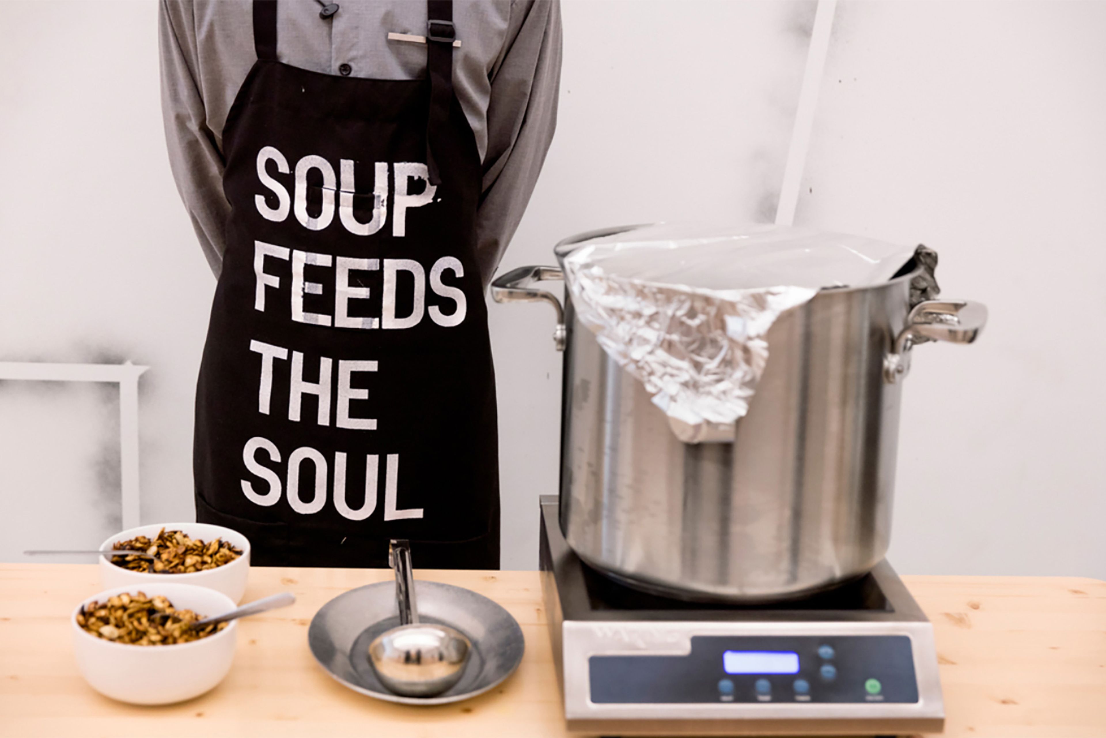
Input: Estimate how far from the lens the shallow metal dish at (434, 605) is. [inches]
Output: The camera is 56.9 in from the shallow metal dish at (434, 605).
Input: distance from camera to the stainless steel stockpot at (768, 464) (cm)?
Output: About 125.4 cm from the camera.
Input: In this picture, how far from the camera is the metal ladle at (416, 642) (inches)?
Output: 51.4 in, roughly.
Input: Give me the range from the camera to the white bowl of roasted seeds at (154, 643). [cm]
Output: 128.6 cm.
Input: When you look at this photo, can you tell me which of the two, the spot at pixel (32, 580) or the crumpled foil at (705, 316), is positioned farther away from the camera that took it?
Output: I think the spot at pixel (32, 580).
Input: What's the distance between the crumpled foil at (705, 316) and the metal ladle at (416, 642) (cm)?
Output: About 39.8 cm apart.
